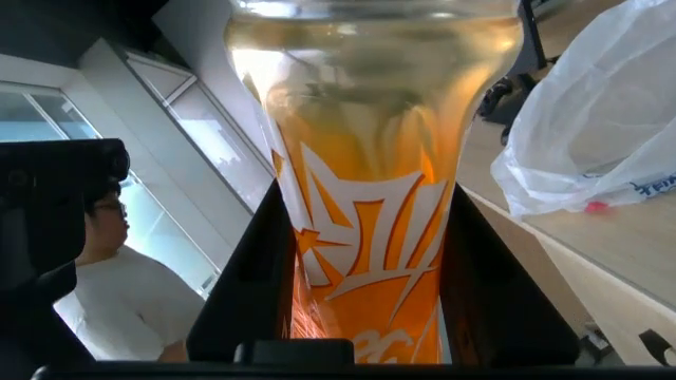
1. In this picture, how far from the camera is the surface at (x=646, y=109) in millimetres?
462 mm.
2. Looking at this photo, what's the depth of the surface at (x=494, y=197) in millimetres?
643 mm.
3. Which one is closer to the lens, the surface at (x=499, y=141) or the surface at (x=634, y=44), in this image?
The surface at (x=634, y=44).
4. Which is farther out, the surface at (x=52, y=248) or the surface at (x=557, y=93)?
The surface at (x=557, y=93).
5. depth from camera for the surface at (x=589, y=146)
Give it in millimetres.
499 mm.
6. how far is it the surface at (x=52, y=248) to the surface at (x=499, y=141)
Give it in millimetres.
938 mm.
